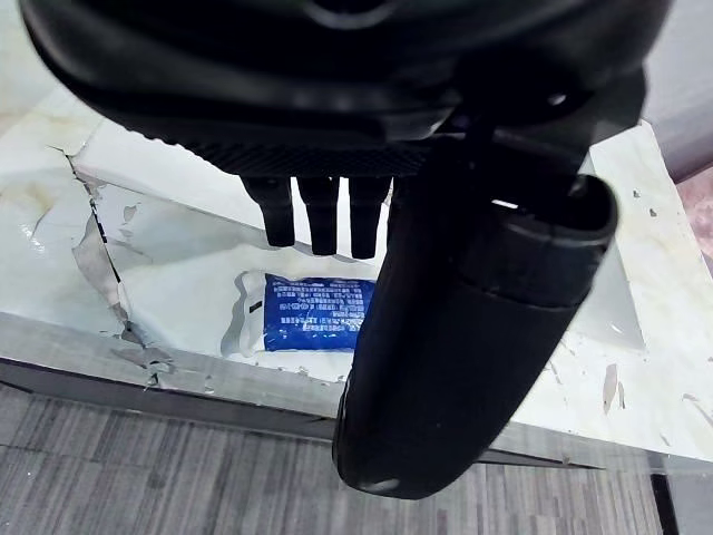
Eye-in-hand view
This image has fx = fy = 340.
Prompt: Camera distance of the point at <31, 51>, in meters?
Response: about 0.217 meters

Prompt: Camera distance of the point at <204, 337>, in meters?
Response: about 0.183 meters

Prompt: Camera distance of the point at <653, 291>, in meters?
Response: about 0.383 meters

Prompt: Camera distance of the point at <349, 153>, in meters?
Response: about 0.065 meters

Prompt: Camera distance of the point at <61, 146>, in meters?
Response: about 0.197 meters

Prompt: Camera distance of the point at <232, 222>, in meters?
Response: about 0.223 meters

